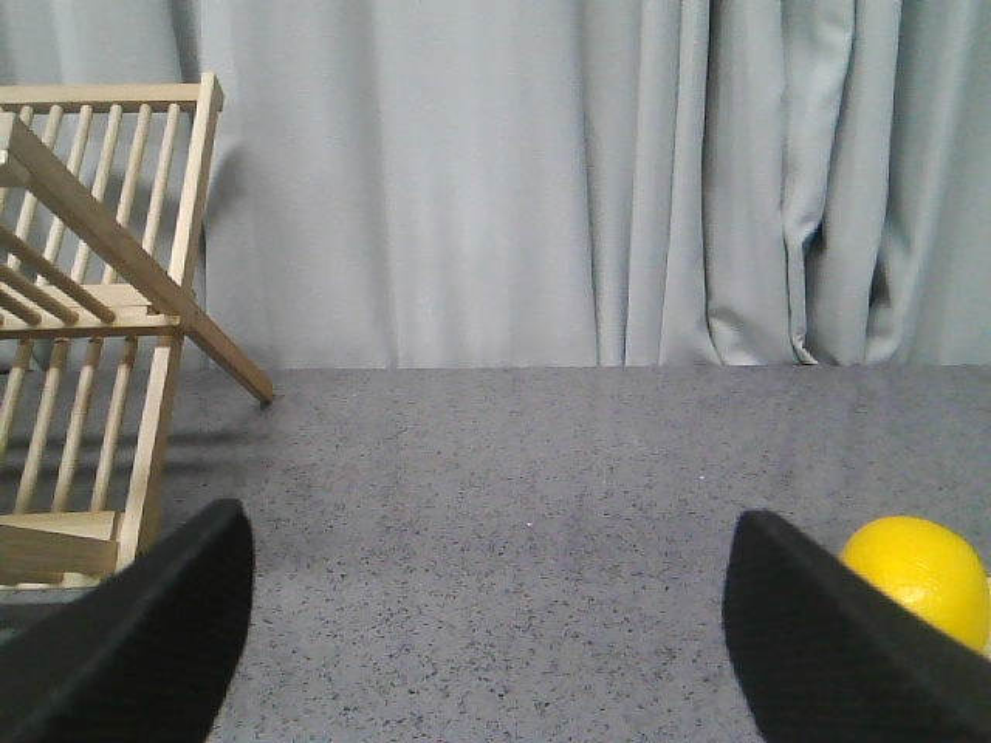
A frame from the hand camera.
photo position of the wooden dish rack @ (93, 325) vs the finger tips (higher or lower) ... higher
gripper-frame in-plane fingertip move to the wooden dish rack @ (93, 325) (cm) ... 24.1 to the left, 8.5 down
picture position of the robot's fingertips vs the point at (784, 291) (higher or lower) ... lower
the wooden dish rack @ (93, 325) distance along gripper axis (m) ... 0.350
